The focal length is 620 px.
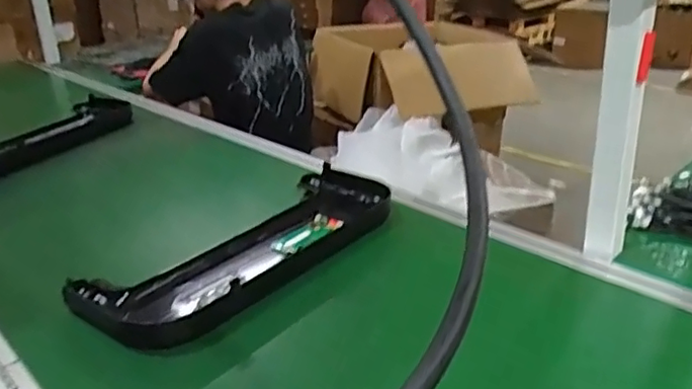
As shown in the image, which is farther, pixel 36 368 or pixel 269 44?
pixel 269 44

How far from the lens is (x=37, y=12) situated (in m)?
2.369

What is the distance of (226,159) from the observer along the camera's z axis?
74.52 inches

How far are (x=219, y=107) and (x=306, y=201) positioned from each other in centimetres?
105.2

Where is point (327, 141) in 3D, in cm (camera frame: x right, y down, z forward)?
(-6.8, -19.2, 225.5)

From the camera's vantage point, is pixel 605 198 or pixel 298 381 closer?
pixel 298 381

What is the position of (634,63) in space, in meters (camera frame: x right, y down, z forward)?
(0.348, -0.158, 0.751)

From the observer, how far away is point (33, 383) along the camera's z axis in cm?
68.6

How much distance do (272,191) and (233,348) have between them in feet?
4.280

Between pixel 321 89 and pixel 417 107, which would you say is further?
pixel 321 89

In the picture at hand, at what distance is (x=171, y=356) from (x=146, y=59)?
179.3 centimetres

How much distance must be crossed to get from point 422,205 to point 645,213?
34.5cm

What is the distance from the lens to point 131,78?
82.23 inches

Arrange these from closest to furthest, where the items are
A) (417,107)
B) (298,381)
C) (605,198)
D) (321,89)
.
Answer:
(298,381) → (605,198) → (417,107) → (321,89)

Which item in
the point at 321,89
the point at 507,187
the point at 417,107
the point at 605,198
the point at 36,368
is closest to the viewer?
the point at 36,368

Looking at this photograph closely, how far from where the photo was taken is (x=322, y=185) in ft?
3.615

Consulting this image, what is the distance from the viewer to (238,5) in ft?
6.322

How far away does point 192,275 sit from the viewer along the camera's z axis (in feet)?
2.793

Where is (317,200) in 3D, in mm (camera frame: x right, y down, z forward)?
(-51, 10, 1093)

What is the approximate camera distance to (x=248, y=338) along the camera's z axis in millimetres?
742

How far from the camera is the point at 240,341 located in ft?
2.420

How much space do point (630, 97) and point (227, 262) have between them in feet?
1.886

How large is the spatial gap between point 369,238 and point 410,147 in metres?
0.940
